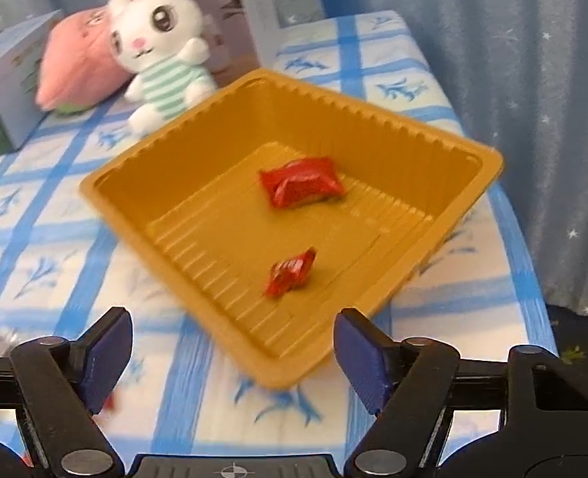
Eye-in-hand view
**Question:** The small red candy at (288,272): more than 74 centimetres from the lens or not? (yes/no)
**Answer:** No.

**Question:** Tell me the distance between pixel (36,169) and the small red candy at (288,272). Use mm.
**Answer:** Roughly 412 millimetres.

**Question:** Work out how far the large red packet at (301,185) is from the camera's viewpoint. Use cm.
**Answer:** The camera is 40.7 centimetres from the large red packet at (301,185).

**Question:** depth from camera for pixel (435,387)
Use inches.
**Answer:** The camera is 3.2 inches from pixel (435,387).

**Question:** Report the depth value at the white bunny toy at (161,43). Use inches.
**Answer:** About 19.7 inches from the camera.

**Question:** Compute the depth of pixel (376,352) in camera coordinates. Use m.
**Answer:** The depth is 0.103 metres.

